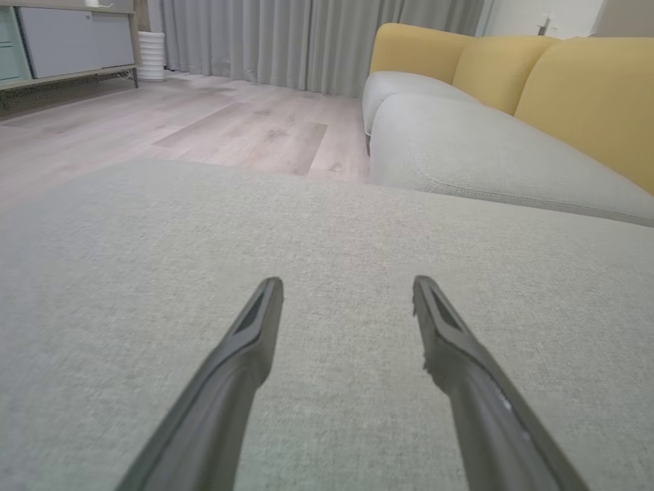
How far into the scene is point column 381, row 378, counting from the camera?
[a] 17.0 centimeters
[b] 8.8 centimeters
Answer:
[a]
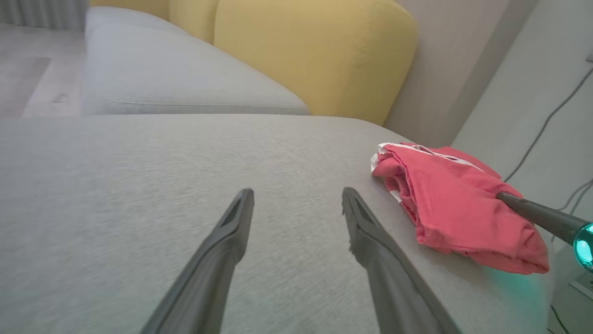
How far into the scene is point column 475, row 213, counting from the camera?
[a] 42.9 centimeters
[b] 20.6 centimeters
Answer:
[b]
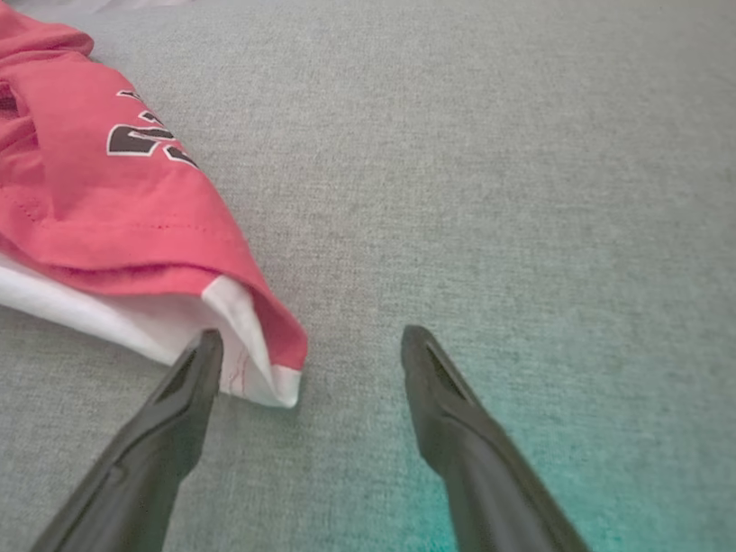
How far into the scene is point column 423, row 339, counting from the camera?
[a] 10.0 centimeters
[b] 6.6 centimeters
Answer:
[a]
